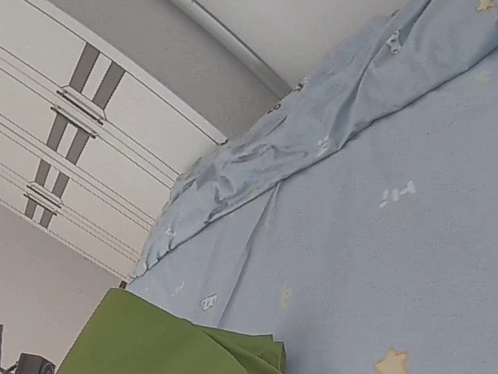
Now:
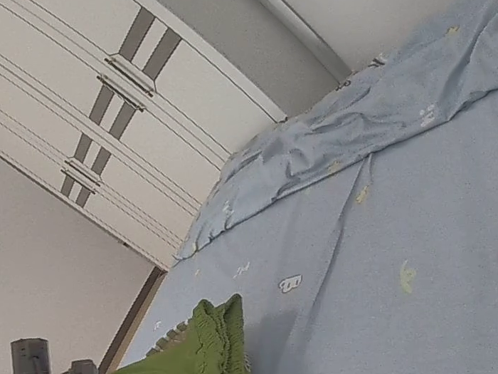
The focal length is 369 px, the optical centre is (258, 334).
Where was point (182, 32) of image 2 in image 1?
[126, 65]
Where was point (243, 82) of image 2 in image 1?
[184, 109]
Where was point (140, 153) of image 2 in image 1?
[96, 176]
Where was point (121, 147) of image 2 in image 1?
[78, 171]
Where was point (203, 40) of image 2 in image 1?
[145, 72]
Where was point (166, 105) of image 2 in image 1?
[117, 132]
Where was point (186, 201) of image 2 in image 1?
[142, 219]
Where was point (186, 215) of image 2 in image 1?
[142, 232]
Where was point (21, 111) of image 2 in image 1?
out of view
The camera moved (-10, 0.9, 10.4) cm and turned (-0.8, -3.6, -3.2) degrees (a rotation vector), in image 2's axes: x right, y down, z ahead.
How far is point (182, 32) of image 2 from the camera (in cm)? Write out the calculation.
Match in image 1: (126, 65)
Lens distortion: too large to triangulate
Depth ≈ 103.3 cm
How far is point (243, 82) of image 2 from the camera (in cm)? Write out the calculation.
Match in image 1: (184, 109)
Lens distortion: too large to triangulate
Depth ≈ 115.5 cm
